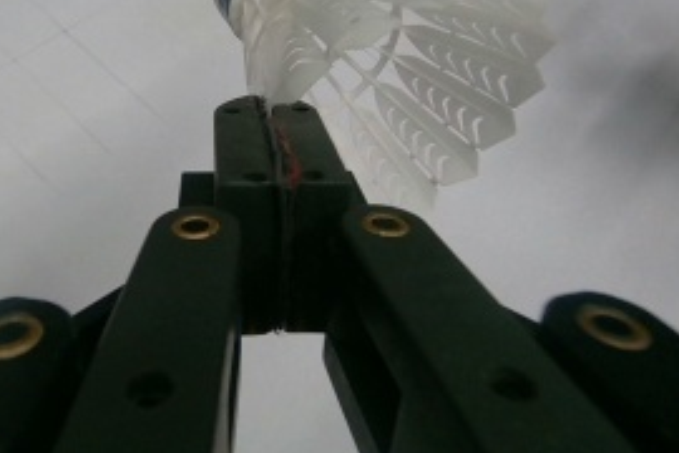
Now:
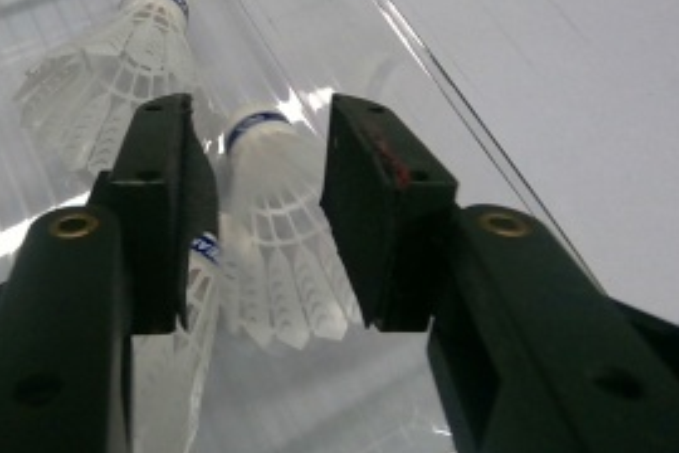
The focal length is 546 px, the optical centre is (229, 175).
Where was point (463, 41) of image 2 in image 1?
[38, 143]
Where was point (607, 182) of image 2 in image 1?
hidden
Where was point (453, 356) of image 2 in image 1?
on the gripper
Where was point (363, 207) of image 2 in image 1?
on the gripper
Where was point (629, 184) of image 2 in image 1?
hidden
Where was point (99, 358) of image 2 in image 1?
on the gripper
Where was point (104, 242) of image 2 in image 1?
on the gripper
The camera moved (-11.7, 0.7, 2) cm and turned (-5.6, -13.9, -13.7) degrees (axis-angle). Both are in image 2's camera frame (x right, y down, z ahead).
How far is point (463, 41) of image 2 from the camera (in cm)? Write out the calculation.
In image 1: (38, 143)
Lens distortion: small
Corrected for the turn = (38, 143) rotated by (5.6, 13.9, 13.7) degrees = (193, 65)
Shift in x = 193 − 463 = -270 px
Pixels from centre = 193 − 229 = -36 px
Depth = (focal length × move right − pixels from centre × move ahead) / shift = (546 × (-11.7) − (-36) × 2) / (-270) = (-6388.2 − (-72)) / (-270) = -6316.2 / (-270) = 23.4 cm
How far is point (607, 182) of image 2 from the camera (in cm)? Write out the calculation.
In image 1: hidden, so can't triangulate
Depth by eye ≈ 21.3 cm
